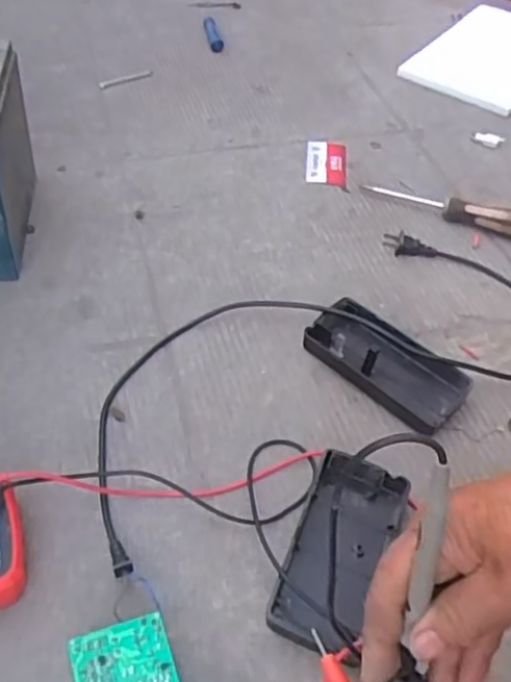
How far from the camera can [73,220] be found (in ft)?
2.431

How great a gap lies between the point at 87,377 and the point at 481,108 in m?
0.707

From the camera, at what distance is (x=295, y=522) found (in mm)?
544

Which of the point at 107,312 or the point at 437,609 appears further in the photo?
the point at 107,312

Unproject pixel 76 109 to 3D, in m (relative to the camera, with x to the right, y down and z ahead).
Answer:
(-0.242, -0.313, 0.888)

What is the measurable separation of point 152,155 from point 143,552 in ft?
1.675

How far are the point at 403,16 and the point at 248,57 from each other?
383mm

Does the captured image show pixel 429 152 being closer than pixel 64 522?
No

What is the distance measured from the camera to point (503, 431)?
62.1 cm

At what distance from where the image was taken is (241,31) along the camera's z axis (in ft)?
3.597

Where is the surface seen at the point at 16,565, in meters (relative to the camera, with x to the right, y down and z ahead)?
(-0.162, 0.151, 0.463)

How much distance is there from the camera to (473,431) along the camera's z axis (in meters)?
0.628

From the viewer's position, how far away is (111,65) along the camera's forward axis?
0.981m

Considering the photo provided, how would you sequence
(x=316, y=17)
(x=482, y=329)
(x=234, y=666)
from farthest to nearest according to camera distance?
(x=316, y=17)
(x=482, y=329)
(x=234, y=666)

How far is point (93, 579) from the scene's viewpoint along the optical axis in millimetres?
495

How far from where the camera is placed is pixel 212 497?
550 millimetres

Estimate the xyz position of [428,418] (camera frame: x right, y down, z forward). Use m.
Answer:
(0.149, 0.066, 0.611)

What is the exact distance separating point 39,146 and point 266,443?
48.5 centimetres

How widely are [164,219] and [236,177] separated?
113 millimetres

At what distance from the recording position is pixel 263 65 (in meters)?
1.019

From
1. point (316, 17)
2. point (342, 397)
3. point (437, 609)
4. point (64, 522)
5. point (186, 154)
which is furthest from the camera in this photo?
point (316, 17)

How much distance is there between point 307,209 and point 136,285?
0.233 metres

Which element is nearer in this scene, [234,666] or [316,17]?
[234,666]
